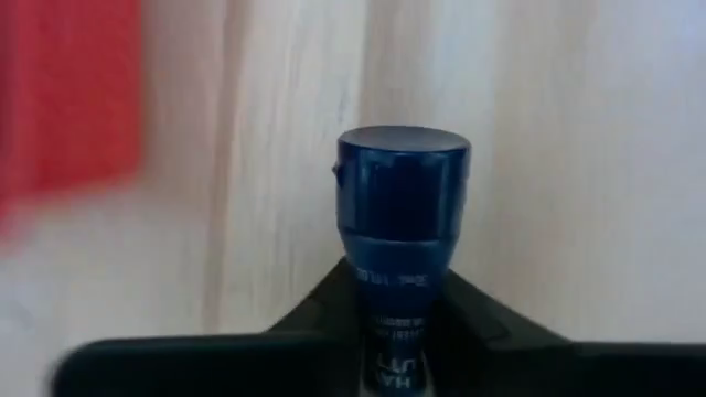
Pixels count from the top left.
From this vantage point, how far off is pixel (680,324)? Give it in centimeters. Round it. 12 cm.
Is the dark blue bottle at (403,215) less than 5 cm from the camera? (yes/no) No.
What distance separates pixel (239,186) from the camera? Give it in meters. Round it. 0.12 m.
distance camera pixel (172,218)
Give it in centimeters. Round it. 12 cm.
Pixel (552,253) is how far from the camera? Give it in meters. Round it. 0.12 m.
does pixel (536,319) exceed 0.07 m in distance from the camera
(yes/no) Yes.
